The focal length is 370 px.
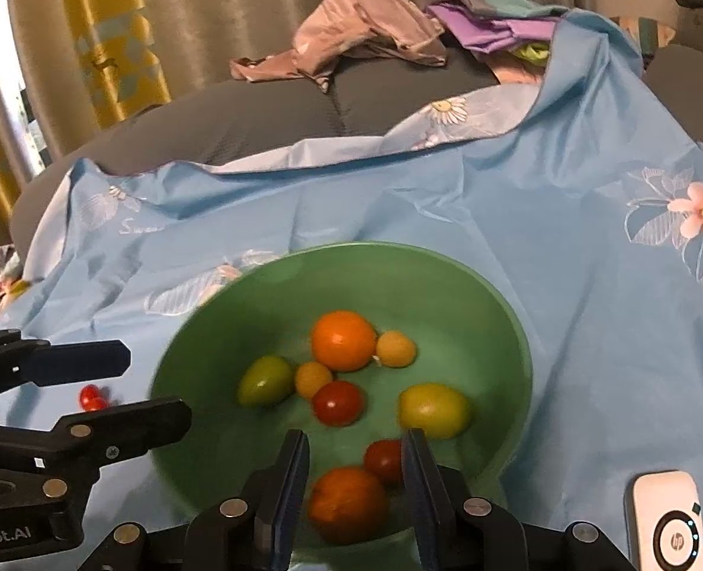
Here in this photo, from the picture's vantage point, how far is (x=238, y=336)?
0.828ft

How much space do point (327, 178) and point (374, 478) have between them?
0.477 metres

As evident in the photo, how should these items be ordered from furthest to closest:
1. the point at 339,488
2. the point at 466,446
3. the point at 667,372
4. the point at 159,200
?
1. the point at 159,200
2. the point at 667,372
3. the point at 466,446
4. the point at 339,488

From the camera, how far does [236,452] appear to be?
21.7 centimetres

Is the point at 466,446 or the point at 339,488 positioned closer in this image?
the point at 339,488

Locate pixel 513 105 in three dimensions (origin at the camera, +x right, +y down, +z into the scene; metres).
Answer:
(0.234, -0.279, 0.462)

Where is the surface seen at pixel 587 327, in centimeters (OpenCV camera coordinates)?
(19.8, 2.8, 26.1)

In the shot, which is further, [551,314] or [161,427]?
[551,314]

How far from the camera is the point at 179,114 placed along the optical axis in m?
0.562

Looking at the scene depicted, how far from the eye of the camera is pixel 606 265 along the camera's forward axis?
0.322 meters

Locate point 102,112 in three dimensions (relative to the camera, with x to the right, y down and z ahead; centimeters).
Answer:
(-75.2, -56.8, 84.0)

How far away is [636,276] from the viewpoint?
1.003 ft

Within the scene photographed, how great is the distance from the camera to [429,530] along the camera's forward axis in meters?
0.069

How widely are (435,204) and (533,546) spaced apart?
41.0 cm

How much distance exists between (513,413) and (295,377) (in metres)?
0.153

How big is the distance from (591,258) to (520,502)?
0.281 metres

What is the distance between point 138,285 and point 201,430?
11.55 inches

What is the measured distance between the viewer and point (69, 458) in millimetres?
71

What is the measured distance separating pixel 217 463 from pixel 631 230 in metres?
0.511

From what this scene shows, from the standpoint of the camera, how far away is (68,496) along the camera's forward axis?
2.32 inches

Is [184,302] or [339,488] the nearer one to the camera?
[339,488]

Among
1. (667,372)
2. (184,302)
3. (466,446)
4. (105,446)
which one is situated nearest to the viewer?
(105,446)

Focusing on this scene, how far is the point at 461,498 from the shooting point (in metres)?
0.077
